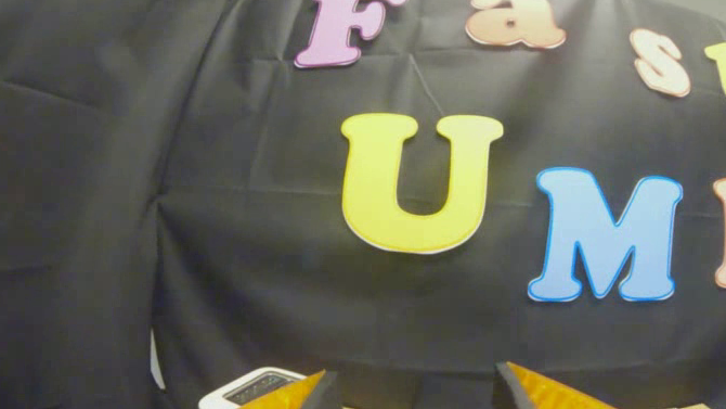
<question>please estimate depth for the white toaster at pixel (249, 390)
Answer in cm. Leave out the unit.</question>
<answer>51</answer>
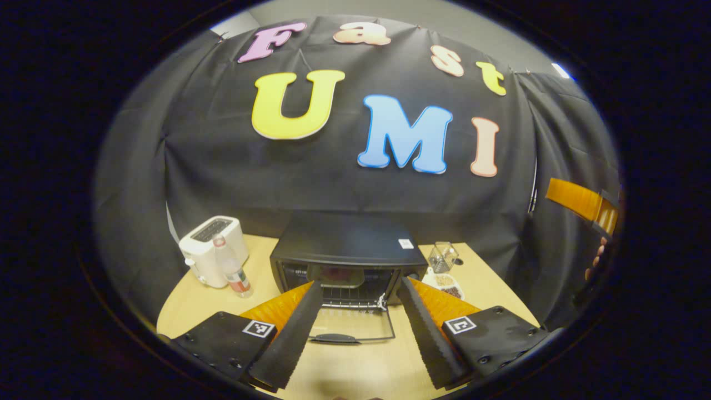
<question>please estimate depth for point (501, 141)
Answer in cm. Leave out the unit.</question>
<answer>58</answer>
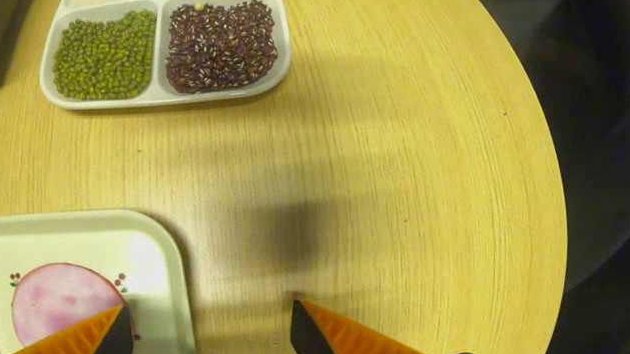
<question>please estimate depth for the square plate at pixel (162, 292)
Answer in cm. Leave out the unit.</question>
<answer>14</answer>
